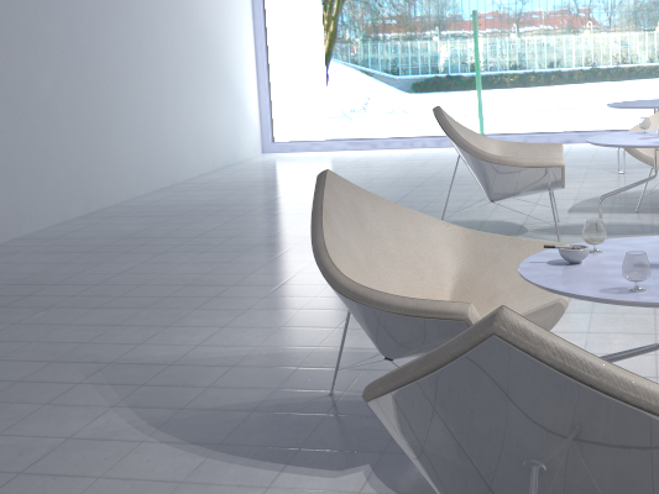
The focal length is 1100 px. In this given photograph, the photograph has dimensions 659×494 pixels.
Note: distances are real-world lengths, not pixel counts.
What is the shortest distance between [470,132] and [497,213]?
737 mm

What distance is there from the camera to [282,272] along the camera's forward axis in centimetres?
567

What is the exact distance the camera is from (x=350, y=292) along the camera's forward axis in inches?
120

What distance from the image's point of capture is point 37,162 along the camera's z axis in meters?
7.54

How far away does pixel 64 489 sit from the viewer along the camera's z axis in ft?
9.92

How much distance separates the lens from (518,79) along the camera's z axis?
1262cm

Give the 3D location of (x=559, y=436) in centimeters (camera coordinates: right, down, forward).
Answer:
(36, 29, 171)

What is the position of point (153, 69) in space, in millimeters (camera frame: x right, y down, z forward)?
(-1499, -1515, 9306)

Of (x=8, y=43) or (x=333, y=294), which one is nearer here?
(x=333, y=294)

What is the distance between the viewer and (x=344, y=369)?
3.94m

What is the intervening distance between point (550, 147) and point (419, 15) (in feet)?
21.4

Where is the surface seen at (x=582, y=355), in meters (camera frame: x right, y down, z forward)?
(0.38, 0.16, 1.63)

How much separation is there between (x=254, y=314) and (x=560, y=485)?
3118 millimetres

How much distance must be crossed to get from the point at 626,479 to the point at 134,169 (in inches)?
298

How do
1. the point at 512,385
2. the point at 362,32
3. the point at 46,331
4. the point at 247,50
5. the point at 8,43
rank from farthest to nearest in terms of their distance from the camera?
the point at 362,32 → the point at 247,50 → the point at 8,43 → the point at 46,331 → the point at 512,385

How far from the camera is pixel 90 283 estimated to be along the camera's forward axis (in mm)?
5693

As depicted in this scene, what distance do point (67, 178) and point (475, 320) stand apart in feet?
18.3

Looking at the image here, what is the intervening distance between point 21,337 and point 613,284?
2832 millimetres

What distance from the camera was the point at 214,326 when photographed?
4662 mm

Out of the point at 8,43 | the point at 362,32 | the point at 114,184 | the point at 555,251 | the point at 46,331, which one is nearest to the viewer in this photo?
the point at 555,251

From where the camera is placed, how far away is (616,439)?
1.68 meters

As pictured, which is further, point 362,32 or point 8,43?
point 362,32

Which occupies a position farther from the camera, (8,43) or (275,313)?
(8,43)
